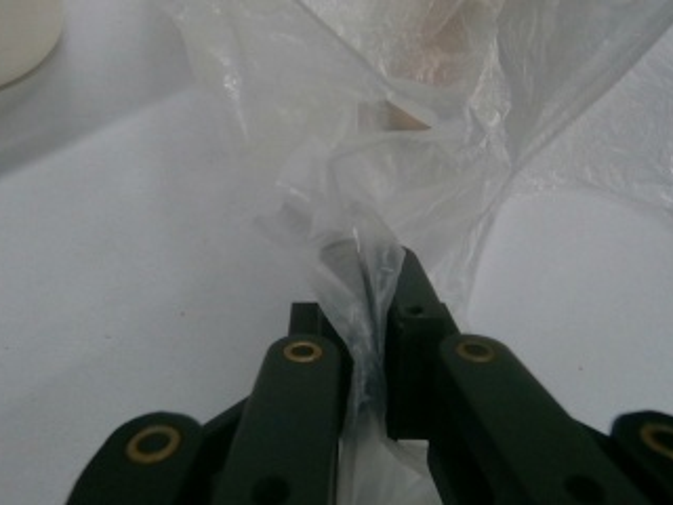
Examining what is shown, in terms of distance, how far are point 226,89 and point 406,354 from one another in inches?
4.07

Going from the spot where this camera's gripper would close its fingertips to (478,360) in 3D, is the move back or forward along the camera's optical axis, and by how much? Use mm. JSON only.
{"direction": "back", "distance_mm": 44}

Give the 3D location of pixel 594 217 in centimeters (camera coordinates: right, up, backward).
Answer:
(9.2, 1.2, -16.7)

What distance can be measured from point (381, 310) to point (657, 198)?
0.148 m

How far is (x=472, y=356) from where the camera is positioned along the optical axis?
0.234 ft

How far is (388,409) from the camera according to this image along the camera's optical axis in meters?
0.080

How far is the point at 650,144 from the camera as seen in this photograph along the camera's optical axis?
0.188 m

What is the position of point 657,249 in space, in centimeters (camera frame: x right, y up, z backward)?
(11.4, 0.1, -16.6)

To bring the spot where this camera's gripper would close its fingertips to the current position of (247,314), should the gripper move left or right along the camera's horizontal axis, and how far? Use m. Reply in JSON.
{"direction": "left", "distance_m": 0.028}

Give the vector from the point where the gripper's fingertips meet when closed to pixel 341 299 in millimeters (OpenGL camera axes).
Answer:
(-3, -2, 22)

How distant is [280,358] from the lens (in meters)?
0.071

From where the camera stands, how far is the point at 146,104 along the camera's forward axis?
144mm

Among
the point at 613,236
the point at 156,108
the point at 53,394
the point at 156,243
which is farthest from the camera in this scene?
the point at 613,236

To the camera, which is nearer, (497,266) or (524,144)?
(497,266)

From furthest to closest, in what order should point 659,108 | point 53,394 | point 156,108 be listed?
1. point 659,108
2. point 156,108
3. point 53,394

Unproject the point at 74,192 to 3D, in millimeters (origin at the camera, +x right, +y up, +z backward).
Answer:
(-74, 17, -125)

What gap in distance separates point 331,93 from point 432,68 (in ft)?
0.147

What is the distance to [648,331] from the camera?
14.8 cm

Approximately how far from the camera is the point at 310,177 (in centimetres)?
12.4

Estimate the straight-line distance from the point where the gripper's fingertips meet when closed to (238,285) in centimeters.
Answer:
3.3

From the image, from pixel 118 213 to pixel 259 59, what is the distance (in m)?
0.066

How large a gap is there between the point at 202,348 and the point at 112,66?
0.101m

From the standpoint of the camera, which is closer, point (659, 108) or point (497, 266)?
point (497, 266)

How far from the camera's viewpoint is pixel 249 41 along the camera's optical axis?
14.8cm

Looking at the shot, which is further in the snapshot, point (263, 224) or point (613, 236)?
point (613, 236)

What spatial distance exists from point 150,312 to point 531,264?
0.376ft

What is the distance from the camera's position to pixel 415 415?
0.258ft
